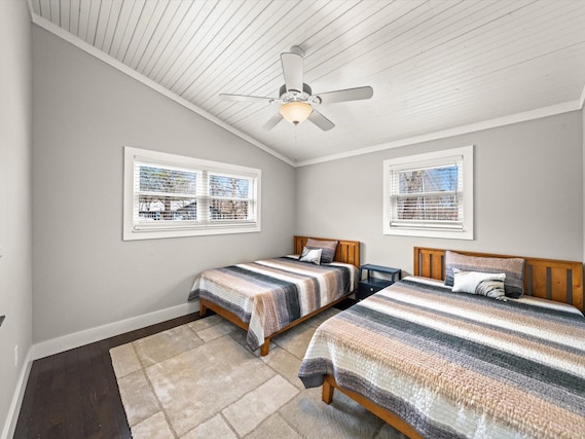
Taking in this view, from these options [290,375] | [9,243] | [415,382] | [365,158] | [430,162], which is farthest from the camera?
[365,158]

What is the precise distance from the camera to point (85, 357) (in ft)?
7.85

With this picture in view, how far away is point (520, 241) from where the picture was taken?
267cm

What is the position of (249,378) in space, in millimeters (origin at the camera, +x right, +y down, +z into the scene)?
(-367, 1350, 2113)

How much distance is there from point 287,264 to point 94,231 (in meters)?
2.44

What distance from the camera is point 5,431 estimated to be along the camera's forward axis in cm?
146

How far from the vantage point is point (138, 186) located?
2995 millimetres

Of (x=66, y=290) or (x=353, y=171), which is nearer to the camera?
(x=66, y=290)

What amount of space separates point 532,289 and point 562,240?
570 millimetres

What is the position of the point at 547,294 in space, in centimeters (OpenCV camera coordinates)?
(257, 76, 253)

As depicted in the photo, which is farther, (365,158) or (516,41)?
(365,158)

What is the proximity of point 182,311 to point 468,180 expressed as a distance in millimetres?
3939

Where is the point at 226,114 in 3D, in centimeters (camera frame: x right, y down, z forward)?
(-93, -147, 350)

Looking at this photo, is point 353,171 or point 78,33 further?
point 353,171

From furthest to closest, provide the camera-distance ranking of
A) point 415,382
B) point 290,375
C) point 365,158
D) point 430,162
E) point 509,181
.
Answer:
point 365,158 > point 430,162 > point 509,181 > point 290,375 > point 415,382

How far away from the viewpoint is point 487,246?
2.85 m

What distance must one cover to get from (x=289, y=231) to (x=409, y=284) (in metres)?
2.49

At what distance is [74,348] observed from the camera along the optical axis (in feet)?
8.30

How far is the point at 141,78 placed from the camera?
2967 millimetres

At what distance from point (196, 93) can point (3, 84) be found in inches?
75.5

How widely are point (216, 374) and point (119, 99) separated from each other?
3084 mm

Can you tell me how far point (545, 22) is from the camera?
166 centimetres

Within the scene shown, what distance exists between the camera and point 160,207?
3.19 meters
